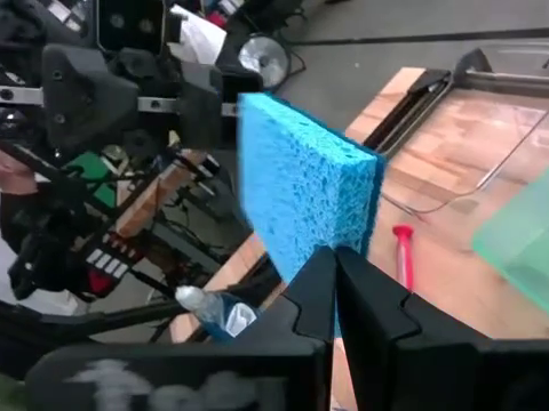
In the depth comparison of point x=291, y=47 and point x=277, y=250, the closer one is point x=277, y=250.
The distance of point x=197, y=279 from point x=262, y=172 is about 199.3 centimetres.
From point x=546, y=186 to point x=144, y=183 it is 153.4 centimetres.
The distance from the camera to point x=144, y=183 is 164.7 centimetres.
